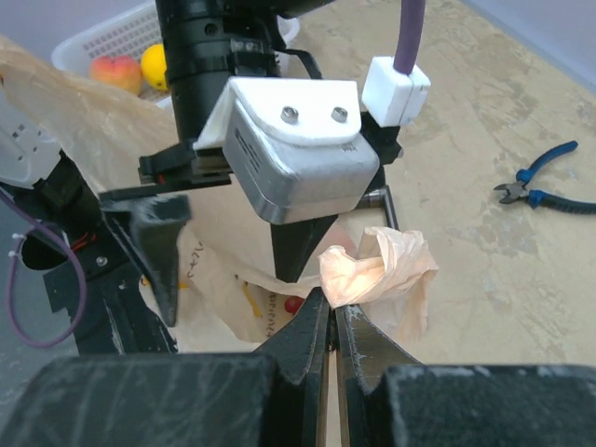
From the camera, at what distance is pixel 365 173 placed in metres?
0.136

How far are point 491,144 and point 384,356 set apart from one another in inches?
22.72

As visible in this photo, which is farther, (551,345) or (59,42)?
(59,42)

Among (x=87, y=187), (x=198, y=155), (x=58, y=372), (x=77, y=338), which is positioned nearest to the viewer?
(x=58, y=372)

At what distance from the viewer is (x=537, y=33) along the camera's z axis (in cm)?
65.5

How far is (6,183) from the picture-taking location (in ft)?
1.611

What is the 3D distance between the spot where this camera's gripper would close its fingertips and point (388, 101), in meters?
0.073

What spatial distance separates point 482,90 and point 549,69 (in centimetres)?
12.1

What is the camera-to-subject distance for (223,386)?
0.033m

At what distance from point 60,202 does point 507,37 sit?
0.737 meters

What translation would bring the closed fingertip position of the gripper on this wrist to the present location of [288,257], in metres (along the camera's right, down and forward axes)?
(-0.019, -0.005, 0.131)

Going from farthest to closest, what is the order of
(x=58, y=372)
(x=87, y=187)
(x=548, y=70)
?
(x=548, y=70)
(x=87, y=187)
(x=58, y=372)

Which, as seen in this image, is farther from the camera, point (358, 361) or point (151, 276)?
point (151, 276)

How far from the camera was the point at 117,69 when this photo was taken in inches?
27.23

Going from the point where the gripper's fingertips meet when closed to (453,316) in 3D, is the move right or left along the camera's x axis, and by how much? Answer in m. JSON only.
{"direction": "right", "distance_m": 0.171}

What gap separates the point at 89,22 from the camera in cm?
71.2

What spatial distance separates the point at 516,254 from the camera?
0.484 metres

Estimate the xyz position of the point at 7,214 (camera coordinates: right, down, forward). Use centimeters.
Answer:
(-44.3, -1.3, 66.3)

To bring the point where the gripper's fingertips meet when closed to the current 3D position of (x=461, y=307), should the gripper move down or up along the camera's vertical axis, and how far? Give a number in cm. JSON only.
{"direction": "down", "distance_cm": 7.3}

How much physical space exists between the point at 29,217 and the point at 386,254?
1.787 ft

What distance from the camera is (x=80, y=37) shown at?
2.293 feet

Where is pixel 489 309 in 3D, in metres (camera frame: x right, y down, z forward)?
(0.227, 0.102, 0.458)

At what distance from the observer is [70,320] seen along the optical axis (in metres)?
0.550

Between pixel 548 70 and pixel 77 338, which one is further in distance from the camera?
pixel 548 70

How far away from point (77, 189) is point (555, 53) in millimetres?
758

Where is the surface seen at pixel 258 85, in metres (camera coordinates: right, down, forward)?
(-0.013, -0.046, 0.137)

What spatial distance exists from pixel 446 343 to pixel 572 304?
157 millimetres
